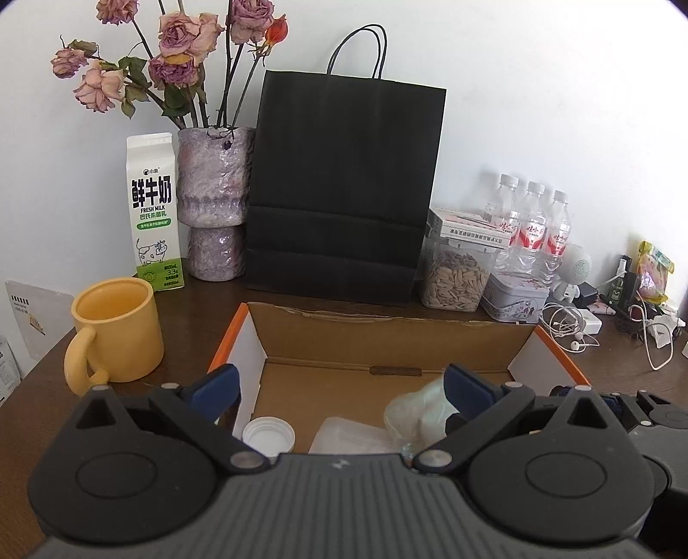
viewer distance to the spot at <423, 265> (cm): 48.8
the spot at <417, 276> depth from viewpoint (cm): 50.4
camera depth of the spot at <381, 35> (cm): 40.7
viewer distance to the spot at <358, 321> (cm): 30.9
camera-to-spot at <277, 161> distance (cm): 40.8
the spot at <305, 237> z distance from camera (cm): 44.9
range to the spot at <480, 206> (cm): 53.2
